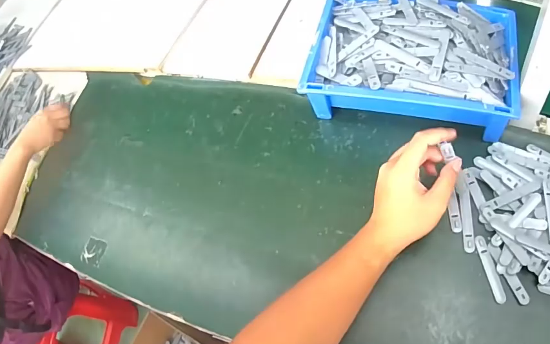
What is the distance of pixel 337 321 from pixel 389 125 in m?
0.31

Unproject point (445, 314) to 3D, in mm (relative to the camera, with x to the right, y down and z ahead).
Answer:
(206, 176, 433)

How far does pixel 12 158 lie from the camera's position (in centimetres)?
63.3

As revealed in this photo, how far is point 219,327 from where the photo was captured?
51.1 cm

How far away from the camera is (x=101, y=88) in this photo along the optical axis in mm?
811

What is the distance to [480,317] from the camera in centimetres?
41.7

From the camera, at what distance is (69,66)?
877mm

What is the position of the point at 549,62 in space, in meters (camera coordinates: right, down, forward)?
(0.331, -0.143, 0.389)

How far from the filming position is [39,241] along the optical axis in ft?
2.22

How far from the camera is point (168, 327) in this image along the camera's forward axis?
1.18 metres

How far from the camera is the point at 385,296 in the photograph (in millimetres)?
465

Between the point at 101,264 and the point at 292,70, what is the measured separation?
1.512 ft

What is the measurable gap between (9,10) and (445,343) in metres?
1.73

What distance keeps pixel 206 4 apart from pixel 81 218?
51.8 cm

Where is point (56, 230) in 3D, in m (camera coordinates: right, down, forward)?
(-0.427, 0.103, 0.673)

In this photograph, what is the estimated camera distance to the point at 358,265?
415mm
